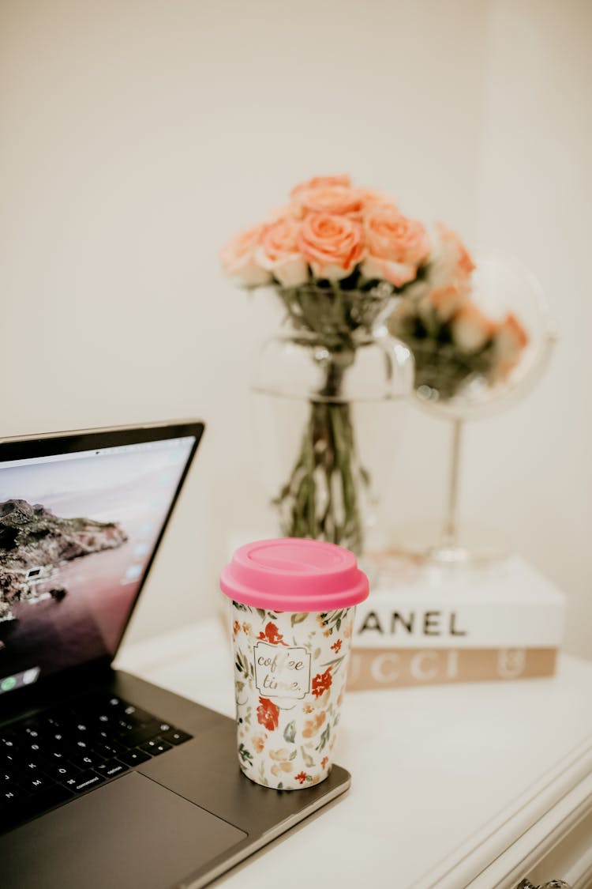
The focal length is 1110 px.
| the dried rose arrangement located at 345,303 camera distance (m) | 0.85 |
| depth reading for the floral pattern cup located at 291,654 (m) | 0.70 |
| pixel 356,39 minus the pink plastic lid located at 294,576 depth (m) | 0.33 |
| the pink plastic lid located at 294,576–the floral pattern cup located at 291,654 distance (m) | 0.05 |
| camera depth of the stacked book located at 455,625 (m) | 0.90 |
| the stacked book located at 455,625 to pixel 352,744 straight line (m) | 0.15 |
| line length the dried rose arrangement located at 345,303 to pixel 39,538 (m) | 0.30 |
| distance camera to pixel 352,744 (m) | 0.81 |
